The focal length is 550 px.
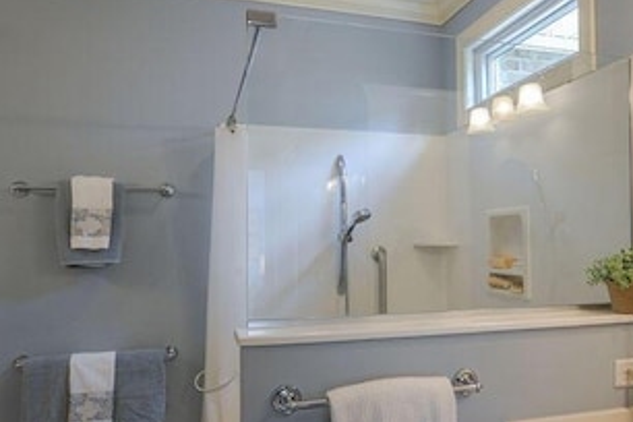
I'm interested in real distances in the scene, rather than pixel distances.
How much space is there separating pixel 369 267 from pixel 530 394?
91 centimetres

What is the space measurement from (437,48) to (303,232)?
1332 millimetres

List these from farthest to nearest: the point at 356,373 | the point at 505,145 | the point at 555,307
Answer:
the point at 505,145 > the point at 555,307 > the point at 356,373

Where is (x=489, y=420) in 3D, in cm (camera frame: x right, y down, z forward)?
(47, 57, 140)

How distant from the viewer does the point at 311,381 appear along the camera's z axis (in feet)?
4.45

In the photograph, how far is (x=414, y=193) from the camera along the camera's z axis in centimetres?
250

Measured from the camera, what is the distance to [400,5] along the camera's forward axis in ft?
9.72

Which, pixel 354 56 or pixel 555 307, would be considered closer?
pixel 555 307

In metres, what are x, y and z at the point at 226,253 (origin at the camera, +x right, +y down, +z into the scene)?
(-0.37, 0.19, 2.45)

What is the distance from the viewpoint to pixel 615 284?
1.55 metres

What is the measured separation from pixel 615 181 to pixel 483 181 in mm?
793

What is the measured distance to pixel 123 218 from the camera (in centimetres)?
265

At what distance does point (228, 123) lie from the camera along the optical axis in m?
2.51

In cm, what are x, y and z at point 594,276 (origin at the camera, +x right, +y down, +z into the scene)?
(92, 21, 167)

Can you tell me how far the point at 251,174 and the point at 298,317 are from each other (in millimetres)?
871

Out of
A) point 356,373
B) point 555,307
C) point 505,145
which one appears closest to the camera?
point 356,373

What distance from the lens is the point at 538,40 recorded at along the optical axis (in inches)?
90.6

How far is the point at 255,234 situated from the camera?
2.19m

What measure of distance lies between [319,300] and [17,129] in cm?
165

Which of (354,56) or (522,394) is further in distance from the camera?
(354,56)

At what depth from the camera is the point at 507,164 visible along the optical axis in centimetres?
240

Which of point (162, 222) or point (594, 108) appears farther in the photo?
point (162, 222)

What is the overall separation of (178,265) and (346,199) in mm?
874
